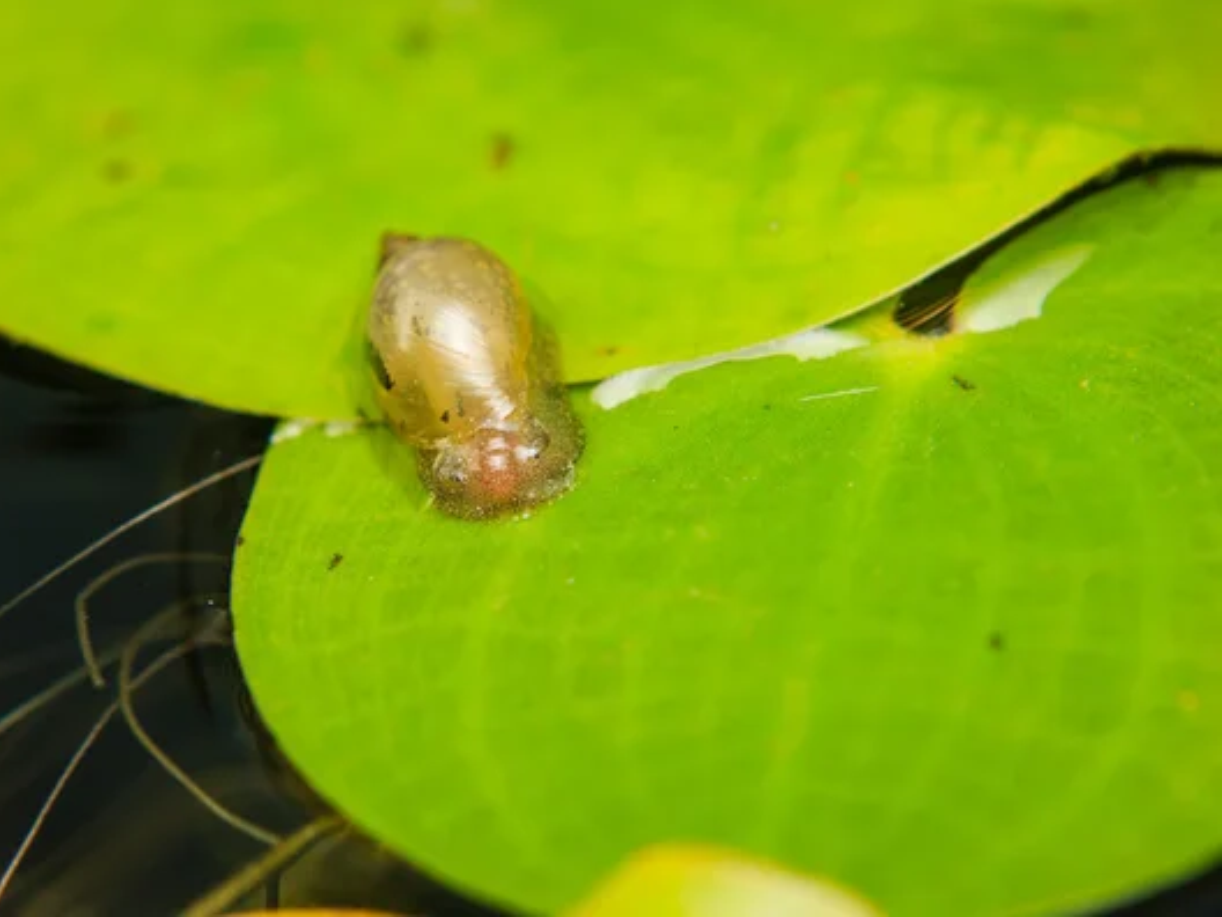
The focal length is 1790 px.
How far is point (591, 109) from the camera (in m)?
0.10
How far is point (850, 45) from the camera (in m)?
0.10
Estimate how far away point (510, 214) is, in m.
0.10
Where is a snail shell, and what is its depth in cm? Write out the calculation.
Position in the image: (468, 378)
Edges: (408, 237), (524, 508)
Apparent size = sqrt((524 - 408)^2 + (508 - 237)^2) = 295 px
True size: about 1.5 cm
Depth = focal length * true size / apparent size = 1790 * 1.5 / 295 = 9.1 cm
